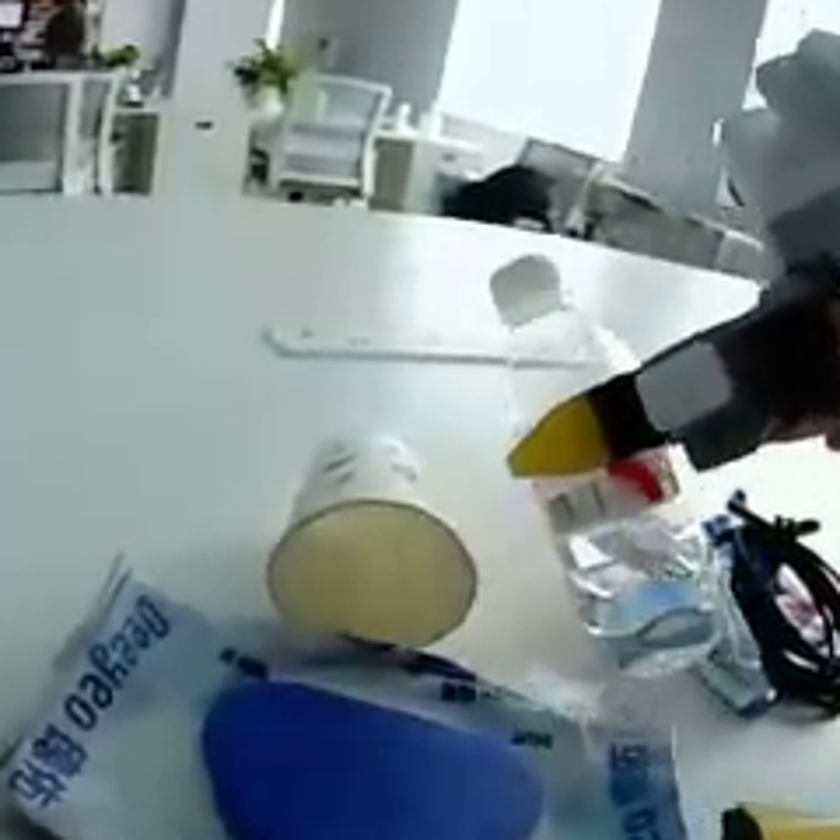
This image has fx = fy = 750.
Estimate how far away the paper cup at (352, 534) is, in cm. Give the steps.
Actual size: about 6.3 cm
Endpoints: (288, 524), (468, 554)
Size in pixels = sqrt((468 - 288)^2 + (554 - 524)^2) = 182 px
Depth = focal length * actual size / size in pixels = 750 * 6.3 / 182 = 26.0 cm
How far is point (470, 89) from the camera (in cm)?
378.0
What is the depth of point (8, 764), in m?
0.19
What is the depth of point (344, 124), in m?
2.99
